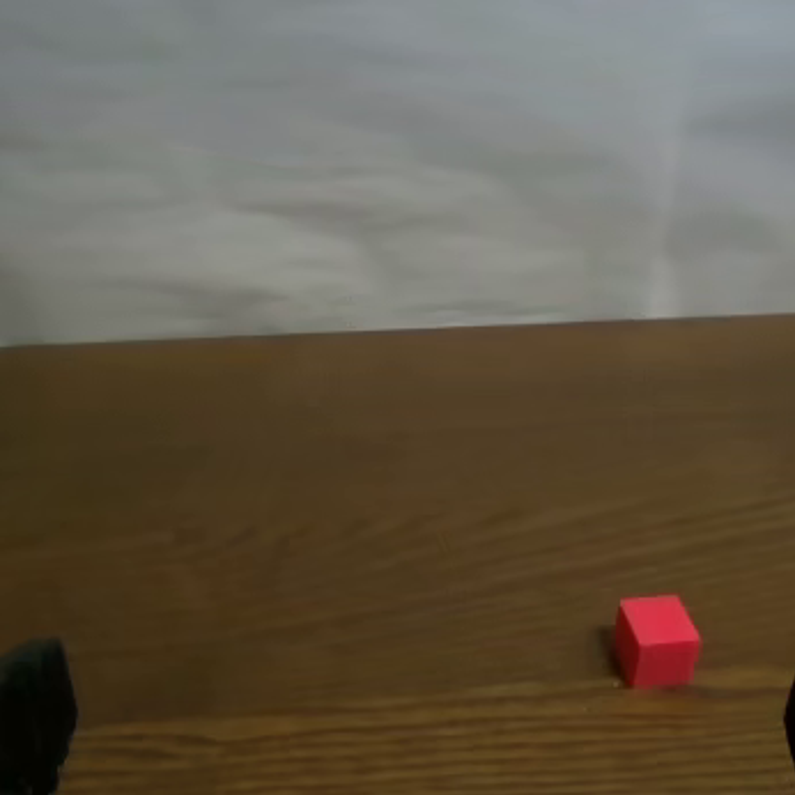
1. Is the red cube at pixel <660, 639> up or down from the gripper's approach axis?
Down.
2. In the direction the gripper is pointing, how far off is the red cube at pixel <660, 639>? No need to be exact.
16 cm.
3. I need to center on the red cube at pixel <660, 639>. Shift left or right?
Right.
